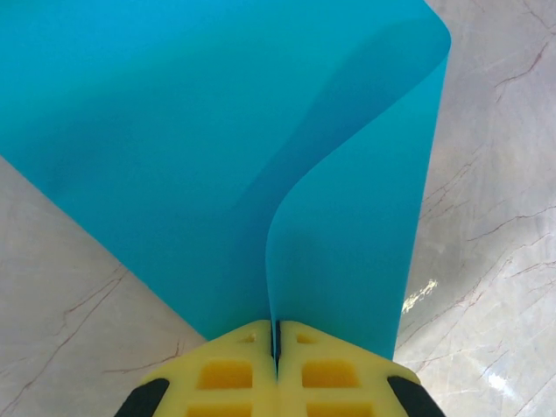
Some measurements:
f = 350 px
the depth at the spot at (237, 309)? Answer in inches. Close to 3.4 inches.
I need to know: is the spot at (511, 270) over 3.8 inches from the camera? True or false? true
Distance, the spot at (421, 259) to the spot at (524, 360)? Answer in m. It's about 0.088 meters.
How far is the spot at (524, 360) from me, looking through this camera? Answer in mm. Roughly 151 millimeters.
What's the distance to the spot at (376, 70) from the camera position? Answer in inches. I'd say 3.6 inches.
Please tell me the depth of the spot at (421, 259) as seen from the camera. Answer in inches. Close to 4.5 inches.
